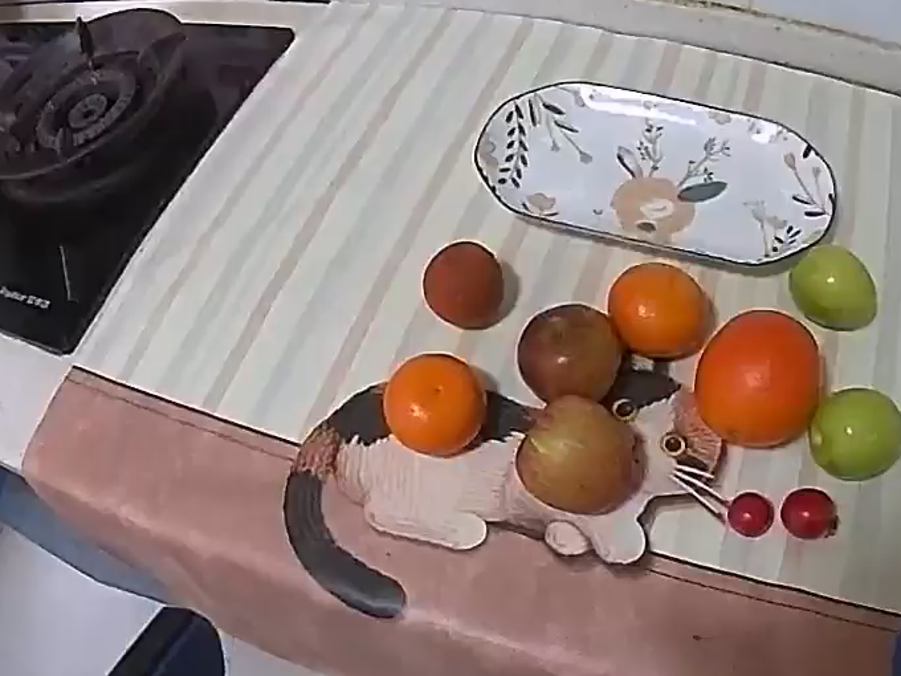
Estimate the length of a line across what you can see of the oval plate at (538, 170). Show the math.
Real size ≈ 28.6 cm
Opposite edges: (479, 133), (836, 215)
Apparent size = √((836 - 479)² + (215 - 133)²) = 366 px
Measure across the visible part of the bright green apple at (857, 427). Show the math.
Real size ≈ 5.8 cm
Opposite edges: (857, 387), (857, 481)
Apparent size = 481 - 387 = 94 px
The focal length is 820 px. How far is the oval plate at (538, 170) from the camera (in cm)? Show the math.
Distance = focal length · real size / apparent size = 820 · 28.6 / 366 = 64.1 cm
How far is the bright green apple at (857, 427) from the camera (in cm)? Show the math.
Distance = focal length · real size / apparent size = 820 · 5.8 / 94 = 50.6 cm
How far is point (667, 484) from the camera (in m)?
0.504
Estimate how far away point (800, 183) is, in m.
0.608
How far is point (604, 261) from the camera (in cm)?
59.4
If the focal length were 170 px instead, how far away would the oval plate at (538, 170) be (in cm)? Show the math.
Distance = focal length · real size / apparent size = 170 · 28.6 / 366 = 13.3 cm
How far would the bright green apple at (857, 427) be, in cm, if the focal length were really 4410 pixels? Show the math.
Distance = focal length · real size / apparent size = 4410 · 5.8 / 94 = 272.1 cm
